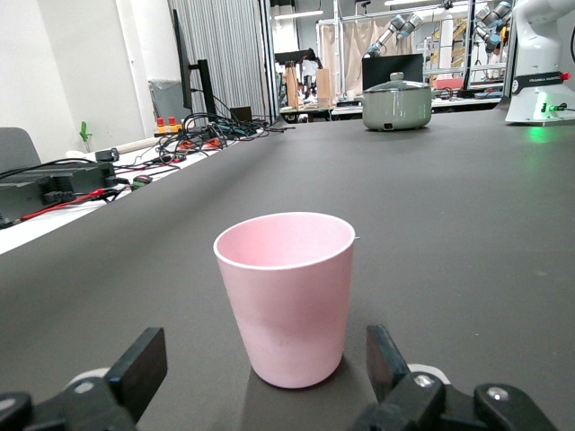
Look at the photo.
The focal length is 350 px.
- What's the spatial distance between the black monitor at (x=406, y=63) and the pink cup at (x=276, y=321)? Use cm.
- Looks like 348.8 cm.
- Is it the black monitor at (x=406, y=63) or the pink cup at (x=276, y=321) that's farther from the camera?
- That would be the black monitor.
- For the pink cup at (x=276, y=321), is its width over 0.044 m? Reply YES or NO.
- YES.
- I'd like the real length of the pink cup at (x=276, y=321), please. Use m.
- 0.101 m end to end.
